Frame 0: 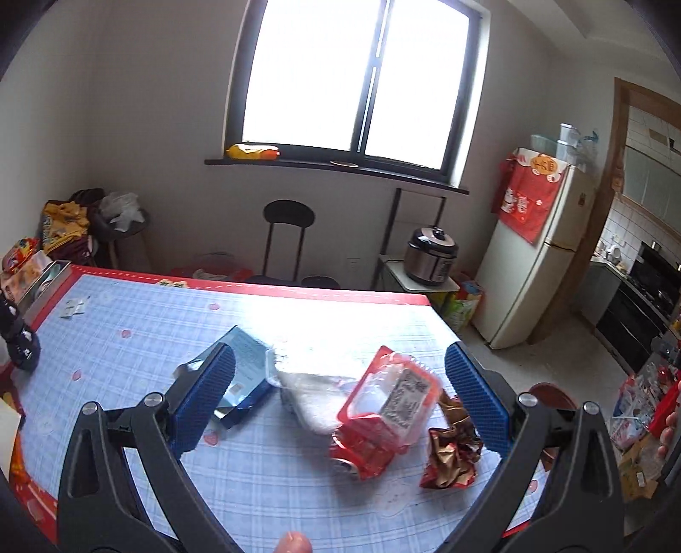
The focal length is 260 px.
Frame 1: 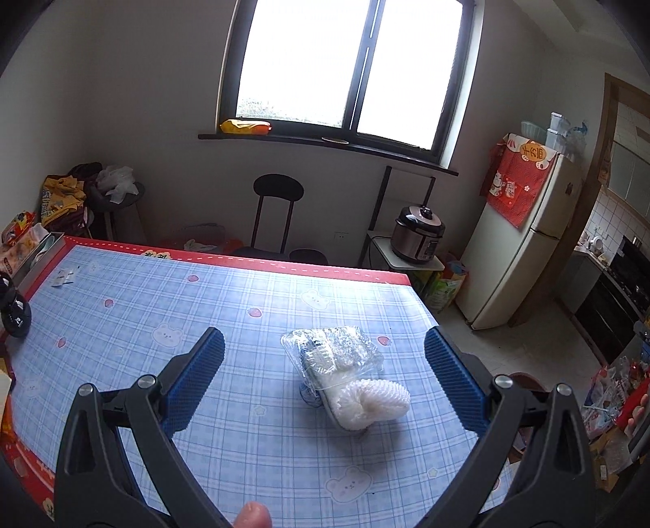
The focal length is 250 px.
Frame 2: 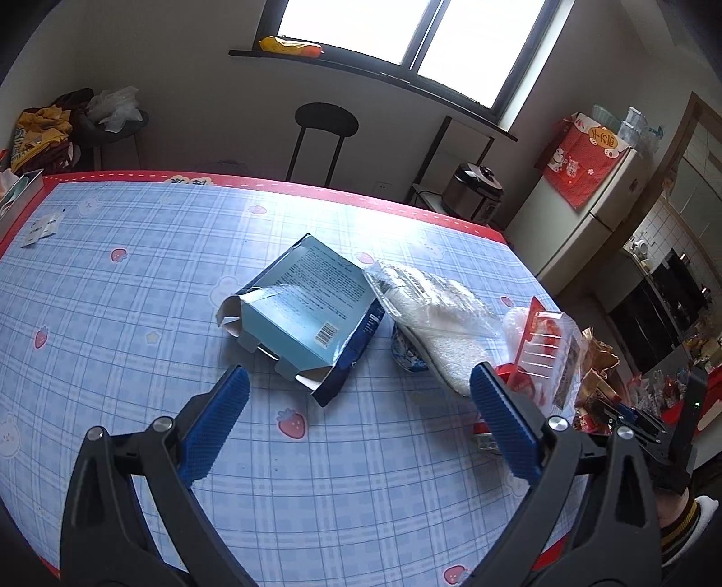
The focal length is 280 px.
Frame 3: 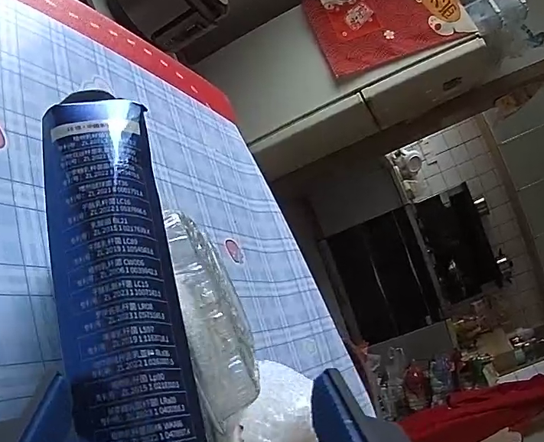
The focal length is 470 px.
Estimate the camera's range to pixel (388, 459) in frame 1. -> 28.2 centimetres.
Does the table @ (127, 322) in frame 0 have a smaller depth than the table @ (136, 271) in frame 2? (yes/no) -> No.
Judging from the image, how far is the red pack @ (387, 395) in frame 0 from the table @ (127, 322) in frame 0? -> 55.5 centimetres.
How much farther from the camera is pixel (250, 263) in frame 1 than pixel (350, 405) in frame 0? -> 27.7 centimetres.
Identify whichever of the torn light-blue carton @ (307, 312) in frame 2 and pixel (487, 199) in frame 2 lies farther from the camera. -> Pixel (487, 199) in frame 2.
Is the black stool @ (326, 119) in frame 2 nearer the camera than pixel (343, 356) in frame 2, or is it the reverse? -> Pixel (343, 356) in frame 2.
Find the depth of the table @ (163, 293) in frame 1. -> 46.9 centimetres.
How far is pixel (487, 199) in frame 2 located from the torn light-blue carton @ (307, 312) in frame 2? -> 116.2 centimetres.
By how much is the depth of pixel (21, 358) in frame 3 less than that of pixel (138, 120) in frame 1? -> 67.1 centimetres.
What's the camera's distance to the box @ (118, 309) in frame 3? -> 11.6 centimetres.
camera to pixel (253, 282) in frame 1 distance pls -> 56.1 centimetres.
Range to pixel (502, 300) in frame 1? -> 140.2 centimetres.
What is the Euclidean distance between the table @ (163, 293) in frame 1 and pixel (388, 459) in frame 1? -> 54.5 centimetres.
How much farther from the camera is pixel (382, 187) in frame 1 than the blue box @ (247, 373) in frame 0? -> 102.2 centimetres.
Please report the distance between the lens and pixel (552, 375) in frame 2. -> 23.5 centimetres.
